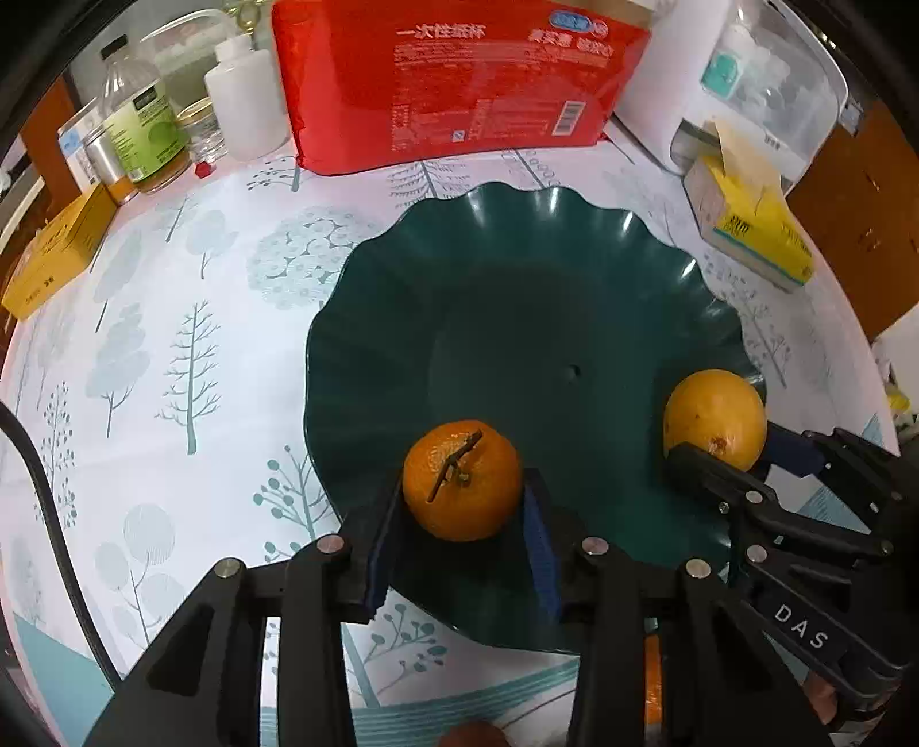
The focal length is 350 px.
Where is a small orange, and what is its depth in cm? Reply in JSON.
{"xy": [477, 496], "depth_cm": 10.7}
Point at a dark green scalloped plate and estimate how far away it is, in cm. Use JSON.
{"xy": [537, 315], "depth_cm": 17.3}
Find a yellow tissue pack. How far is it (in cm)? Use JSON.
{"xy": [732, 203], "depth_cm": 19.1}
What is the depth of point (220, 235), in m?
0.193
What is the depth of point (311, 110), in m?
0.158
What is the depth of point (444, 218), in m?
0.174
